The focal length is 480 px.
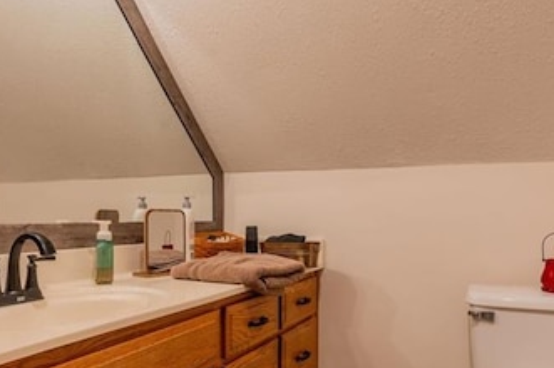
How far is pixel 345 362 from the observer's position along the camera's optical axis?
1.96m

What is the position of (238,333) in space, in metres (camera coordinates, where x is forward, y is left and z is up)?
(1.34, 0.11, -0.44)

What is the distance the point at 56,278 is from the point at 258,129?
0.96 metres

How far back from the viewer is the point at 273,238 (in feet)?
6.59

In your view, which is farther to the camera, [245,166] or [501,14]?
[245,166]

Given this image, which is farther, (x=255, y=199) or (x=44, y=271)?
(x=255, y=199)

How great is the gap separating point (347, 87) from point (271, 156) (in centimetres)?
48

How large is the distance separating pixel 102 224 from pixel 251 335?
0.60 meters

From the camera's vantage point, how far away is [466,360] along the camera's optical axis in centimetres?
178

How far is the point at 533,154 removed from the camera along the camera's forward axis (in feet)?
5.74

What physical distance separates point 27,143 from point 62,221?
10.2 inches

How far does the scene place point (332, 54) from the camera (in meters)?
1.63

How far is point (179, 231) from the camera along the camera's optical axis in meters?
1.89

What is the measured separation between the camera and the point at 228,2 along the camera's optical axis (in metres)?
1.58

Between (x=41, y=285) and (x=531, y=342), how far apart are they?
1.51 metres

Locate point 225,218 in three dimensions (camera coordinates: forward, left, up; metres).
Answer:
(2.21, 0.25, -0.17)

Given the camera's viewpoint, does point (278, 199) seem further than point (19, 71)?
Yes

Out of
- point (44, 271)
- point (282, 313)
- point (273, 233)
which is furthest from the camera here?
point (273, 233)

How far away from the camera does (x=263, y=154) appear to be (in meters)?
2.06

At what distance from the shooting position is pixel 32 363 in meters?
0.74

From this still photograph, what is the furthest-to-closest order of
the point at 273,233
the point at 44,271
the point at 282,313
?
the point at 273,233 → the point at 282,313 → the point at 44,271

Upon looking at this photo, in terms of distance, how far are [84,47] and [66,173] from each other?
0.43 meters

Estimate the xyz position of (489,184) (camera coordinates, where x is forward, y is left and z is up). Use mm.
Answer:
(1814, -793, -10)
